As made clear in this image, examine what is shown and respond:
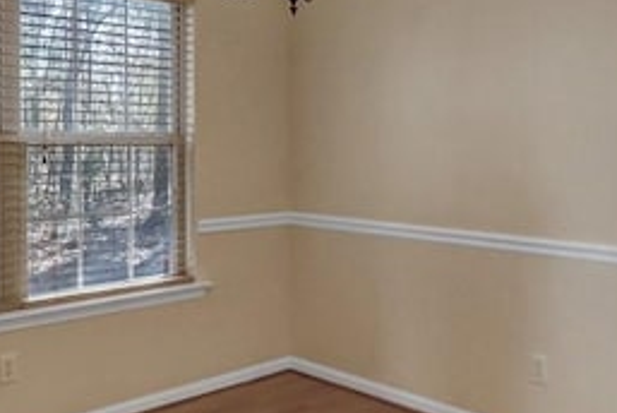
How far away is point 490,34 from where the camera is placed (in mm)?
3176

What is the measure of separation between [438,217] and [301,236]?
39.4 inches

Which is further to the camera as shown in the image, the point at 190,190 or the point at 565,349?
the point at 190,190

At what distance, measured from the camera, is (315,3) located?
13.1ft

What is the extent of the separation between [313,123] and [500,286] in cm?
145

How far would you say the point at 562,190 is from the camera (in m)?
2.98

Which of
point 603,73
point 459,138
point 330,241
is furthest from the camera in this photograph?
point 330,241

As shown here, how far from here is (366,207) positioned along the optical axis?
3846 millimetres

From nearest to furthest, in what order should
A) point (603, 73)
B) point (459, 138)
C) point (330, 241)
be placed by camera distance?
point (603, 73) < point (459, 138) < point (330, 241)

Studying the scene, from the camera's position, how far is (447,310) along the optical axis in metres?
3.50

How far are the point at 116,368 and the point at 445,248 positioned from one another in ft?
5.61

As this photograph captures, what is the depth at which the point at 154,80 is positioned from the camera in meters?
3.66

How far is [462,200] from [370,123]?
2.27ft

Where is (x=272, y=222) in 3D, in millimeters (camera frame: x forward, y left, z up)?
(4168, 201, -77)

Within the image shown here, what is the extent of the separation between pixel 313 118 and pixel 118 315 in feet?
4.91

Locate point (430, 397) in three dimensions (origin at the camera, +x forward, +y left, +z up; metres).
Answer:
(3.60, -0.62, -0.93)

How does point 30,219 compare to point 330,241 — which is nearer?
point 30,219

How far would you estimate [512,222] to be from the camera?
318cm

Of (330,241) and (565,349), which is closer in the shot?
(565,349)

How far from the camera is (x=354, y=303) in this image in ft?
13.0

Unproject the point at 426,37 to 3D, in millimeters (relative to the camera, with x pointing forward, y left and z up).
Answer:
(3443, -593, 852)

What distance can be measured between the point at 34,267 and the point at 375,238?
1686 mm

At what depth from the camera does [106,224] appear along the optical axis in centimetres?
357
